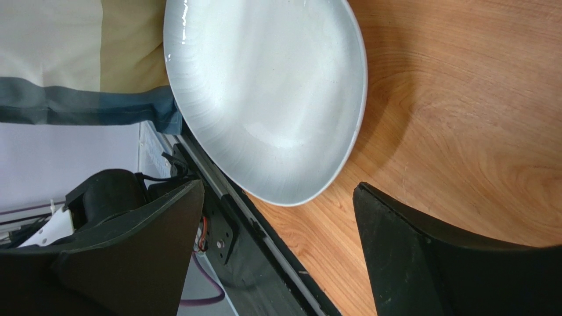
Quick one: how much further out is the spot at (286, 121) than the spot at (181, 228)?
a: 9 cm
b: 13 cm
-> b: 13 cm
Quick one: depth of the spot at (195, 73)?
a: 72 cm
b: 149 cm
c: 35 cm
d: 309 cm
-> c: 35 cm
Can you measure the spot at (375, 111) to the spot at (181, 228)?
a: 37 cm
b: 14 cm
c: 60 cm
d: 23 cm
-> b: 14 cm
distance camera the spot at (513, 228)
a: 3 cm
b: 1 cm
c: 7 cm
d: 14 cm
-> d: 14 cm
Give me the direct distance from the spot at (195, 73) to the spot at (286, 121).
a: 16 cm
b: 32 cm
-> a: 16 cm
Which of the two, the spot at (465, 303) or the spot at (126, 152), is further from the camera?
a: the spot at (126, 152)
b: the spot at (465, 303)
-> a: the spot at (126, 152)
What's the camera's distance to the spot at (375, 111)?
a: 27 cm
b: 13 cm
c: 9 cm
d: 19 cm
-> d: 19 cm
